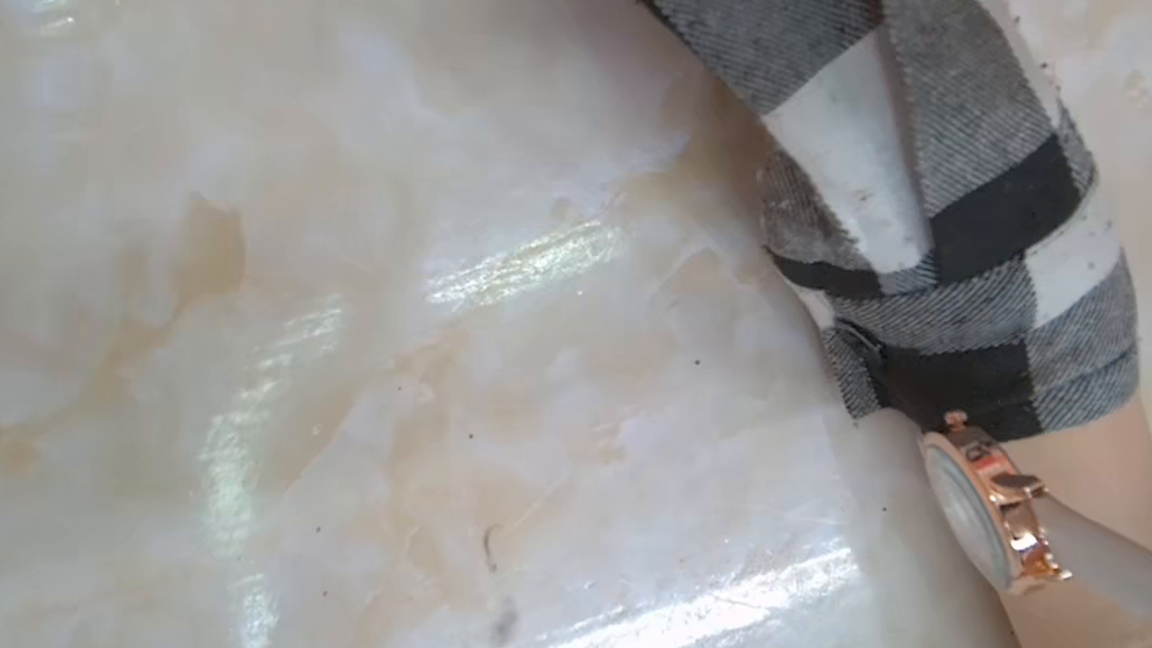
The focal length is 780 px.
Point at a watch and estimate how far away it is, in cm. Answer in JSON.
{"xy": [984, 495], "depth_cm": 15.6}
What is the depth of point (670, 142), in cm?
18.6
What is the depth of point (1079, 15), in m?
0.209
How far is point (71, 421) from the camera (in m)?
0.160
